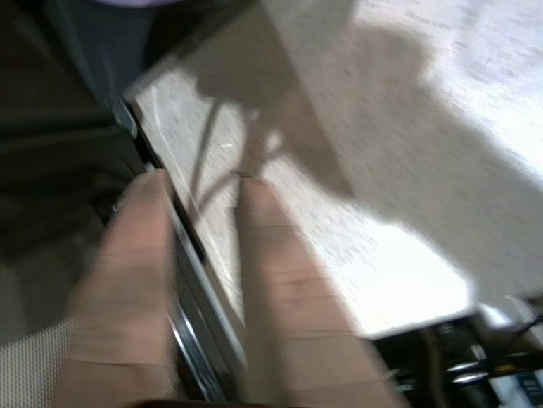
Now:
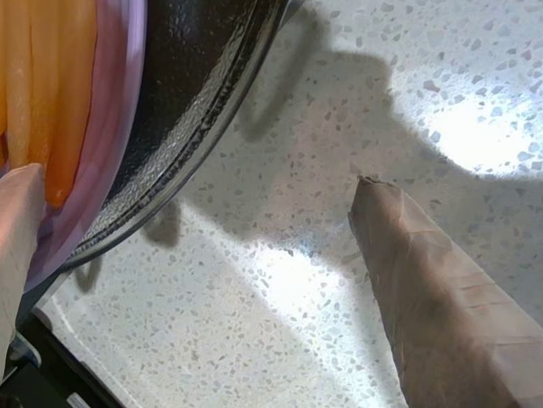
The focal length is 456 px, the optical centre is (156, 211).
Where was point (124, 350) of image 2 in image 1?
[196, 144]
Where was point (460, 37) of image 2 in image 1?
out of view
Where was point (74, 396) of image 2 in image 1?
[149, 170]
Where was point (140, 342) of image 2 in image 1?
[211, 138]
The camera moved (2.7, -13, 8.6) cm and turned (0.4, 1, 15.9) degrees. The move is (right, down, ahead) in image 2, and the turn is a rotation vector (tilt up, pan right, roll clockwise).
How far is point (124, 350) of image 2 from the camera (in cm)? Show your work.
Match in image 1: (196, 144)
Lens distortion: small
Without the rotation = (196, 144) rotated by (-0.4, -1, -15.9) degrees = (169, 140)
Parallax in y = 140 − 350 = -210 px
Pixels from centre = 140 − 211 = -71 px
Depth = (focal length × move down − pixels from centre × move ahead) / parallax = (456 × (-13) − (-71) × 8.6) / (-210) = (-5928 − (-610.6)) / (-210) = -5317.4 / (-210) = 25.3 cm
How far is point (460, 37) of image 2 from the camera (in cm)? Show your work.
Match in image 1: out of view, so can't triangulate
Estimated depth ≈ 15.1 cm
